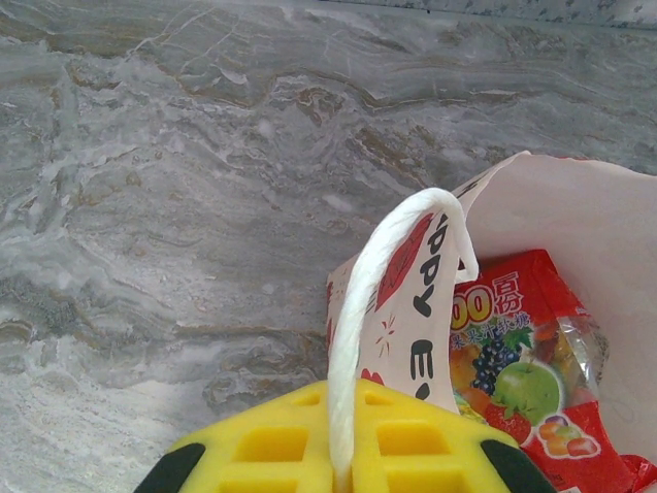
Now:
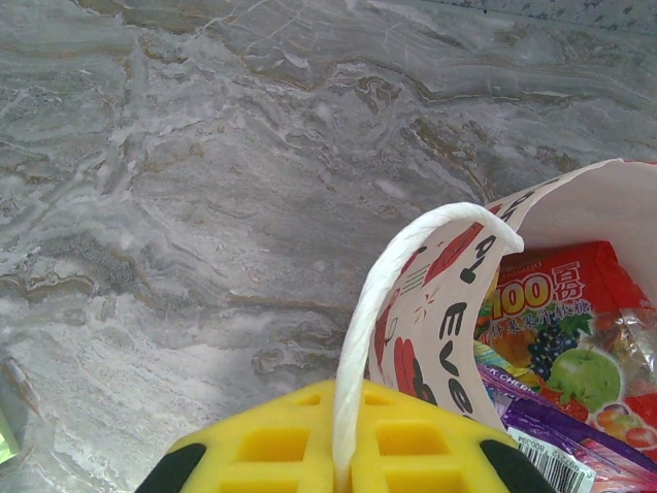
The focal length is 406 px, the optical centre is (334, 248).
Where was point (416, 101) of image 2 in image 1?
[360, 110]
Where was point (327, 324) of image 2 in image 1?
[279, 348]
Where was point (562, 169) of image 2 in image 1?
hidden
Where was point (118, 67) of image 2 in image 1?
[45, 97]
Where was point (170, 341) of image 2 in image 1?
[117, 381]
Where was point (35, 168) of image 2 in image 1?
out of view
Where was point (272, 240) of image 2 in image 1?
[218, 266]
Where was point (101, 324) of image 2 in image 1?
[42, 370]
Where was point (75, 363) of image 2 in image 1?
[16, 414]
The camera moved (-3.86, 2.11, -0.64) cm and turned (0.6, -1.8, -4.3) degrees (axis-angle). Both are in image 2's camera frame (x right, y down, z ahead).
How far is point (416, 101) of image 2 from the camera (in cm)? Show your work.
In image 1: (360, 110)
Lens distortion: small
Without the rotation = (360, 110) rotated by (-0.6, 1.8, 4.3) degrees = (383, 117)
Disparity in x = 383 − 416 = -33 px
Pixels from centre = 383 − 334 = 49 px
Depth = (focal length × move right − pixels from centre × move ahead) ÷ disparity = (406 × (-3.86) − 49 × (-0.64)) ÷ (-33) = (-1567.16 − (-31.36)) ÷ (-33) = -1535.8 ÷ (-33) = 46.5 cm
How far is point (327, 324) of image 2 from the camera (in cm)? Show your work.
In image 1: (279, 348)
Lens distortion: small
Without the rotation = (279, 348) rotated by (-0.6, 1.8, 4.3) degrees = (284, 348)
Disparity in x = 284 − 327 = -43 px
Pixels from centre = 284 − 334 = -50 px
Depth = (focal length × move right − pixels from centre × move ahead) ÷ disparity = (406 × (-3.86) − (-50) × (-0.64)) ÷ (-43) = (-1567.16 − 32) ÷ (-43) = -1599.16 ÷ (-43) = 37.2 cm
